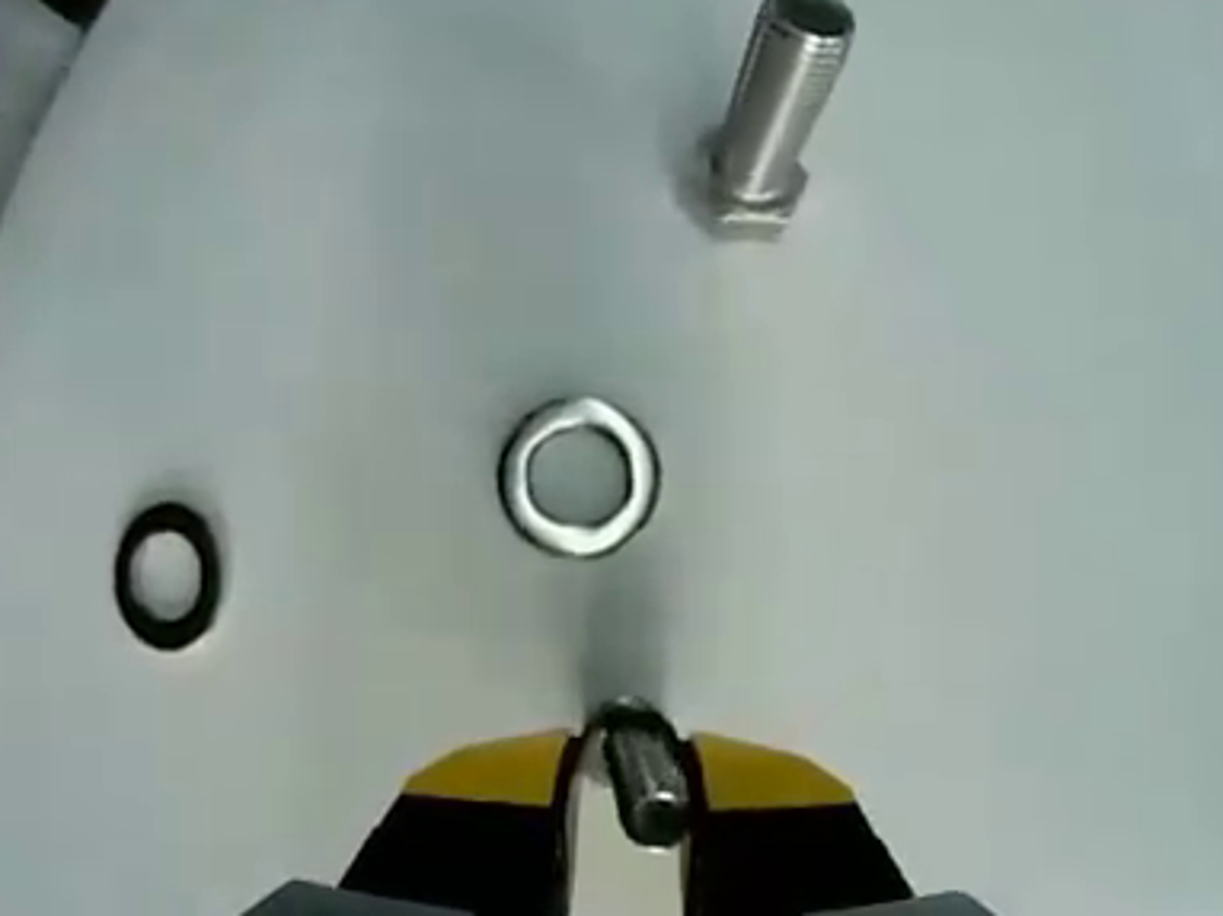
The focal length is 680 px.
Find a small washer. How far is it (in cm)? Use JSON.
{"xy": [579, 540], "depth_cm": 14.3}
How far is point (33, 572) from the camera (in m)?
0.137
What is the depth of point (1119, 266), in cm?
17.2
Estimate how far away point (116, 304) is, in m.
0.157
